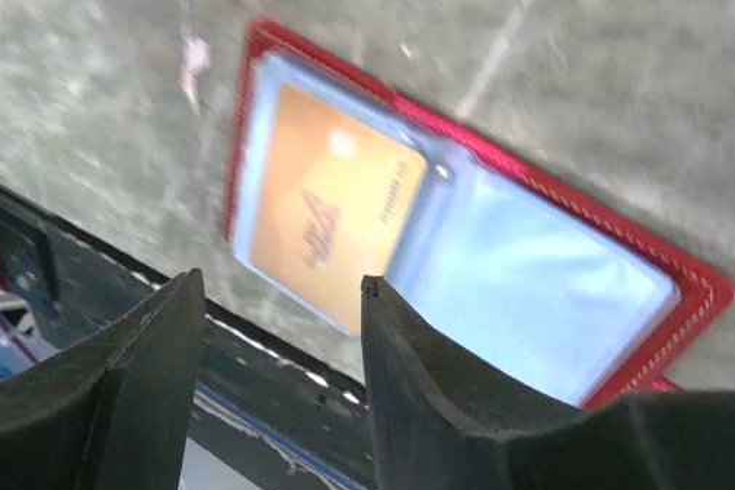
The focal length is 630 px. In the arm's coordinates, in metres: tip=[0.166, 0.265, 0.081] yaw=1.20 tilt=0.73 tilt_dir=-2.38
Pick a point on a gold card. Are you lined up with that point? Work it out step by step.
Gold card: pixel (339, 186)
Going straight down, the gripper lands at: (414, 179)
Error right in the picture ≈ -0.026 m
Error up in the picture ≈ -0.011 m
Picture right, in the arm's axes = (cos(yaw), sin(yaw)) = (cos(1.20), sin(1.20)) = (0.362, 0.932)
Picture up, in the arm's axes = (-sin(yaw), cos(yaw)) = (-0.932, 0.362)
Move = error right * picture right + error up * picture up = -0.026 * (0.362, 0.932) + (-0.011) * (-0.932, 0.362) = (0.001, -0.028) m
New position = tip + move = (0.166, 0.265) + (0.001, -0.028) = (0.167, 0.237) m
Distance to move = sqrt(0.001^2 + (-0.028)^2) = 0.028 m
Lined up (within 0.02 m)? 0.028 >= 0.02, so no
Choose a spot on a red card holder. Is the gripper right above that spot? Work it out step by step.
Red card holder: pixel (705, 288)
Going straight down, the gripper lands at: (414, 179)
Error right in the picture ≈ 0.079 m
Error up in the picture ≈ -0.008 m
Picture right, in the arm's axes = (cos(yaw), sin(yaw)) = (cos(1.20), sin(1.20)) = (0.362, 0.932)
Picture up, in the arm's axes = (-sin(yaw), cos(yaw)) = (-0.932, 0.362)
Move = error right * picture right + error up * picture up = 0.079 * (0.362, 0.932) + (-0.008) * (-0.932, 0.362) = (0.036, 0.071) m
New position = tip + move = (0.166, 0.265) + (0.036, 0.071) = (0.202, 0.336) m
Distance to move = sqrt(0.036^2 + 0.071^2) = 0.080 m
Lined up (within 0.02 m)? 0.080 >= 0.02, so no
